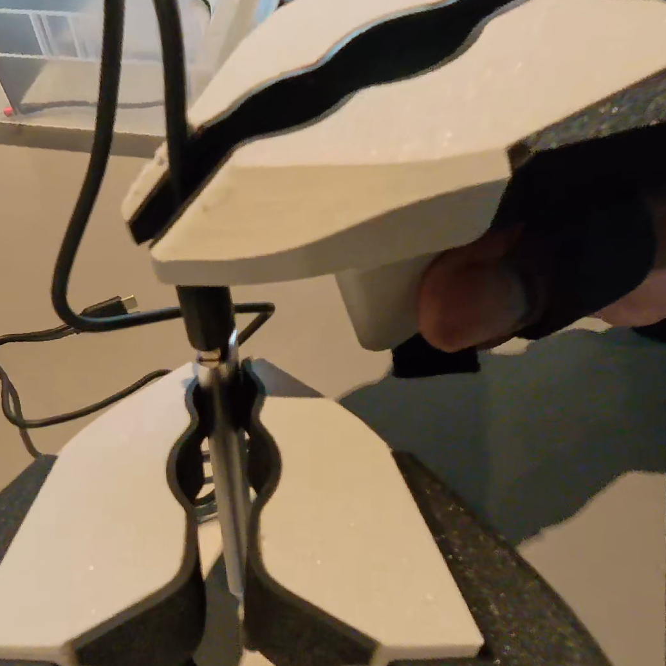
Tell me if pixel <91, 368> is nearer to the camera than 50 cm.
Yes.
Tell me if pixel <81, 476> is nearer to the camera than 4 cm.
No.
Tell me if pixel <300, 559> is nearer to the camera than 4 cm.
No.
